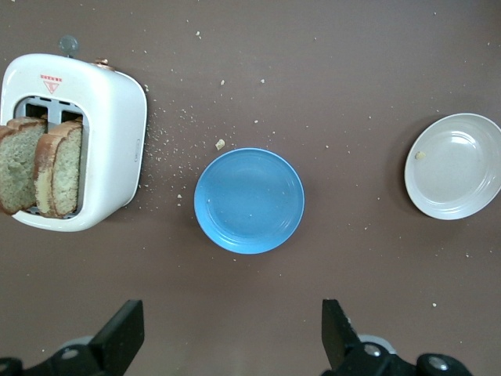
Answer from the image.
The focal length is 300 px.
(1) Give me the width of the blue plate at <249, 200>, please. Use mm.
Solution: roughly 198mm
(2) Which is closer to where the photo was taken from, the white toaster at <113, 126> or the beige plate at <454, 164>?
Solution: The white toaster, by the look of it.
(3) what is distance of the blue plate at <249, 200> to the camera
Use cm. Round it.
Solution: I'd estimate 57cm.
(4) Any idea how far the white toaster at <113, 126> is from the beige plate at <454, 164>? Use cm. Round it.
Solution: 59cm
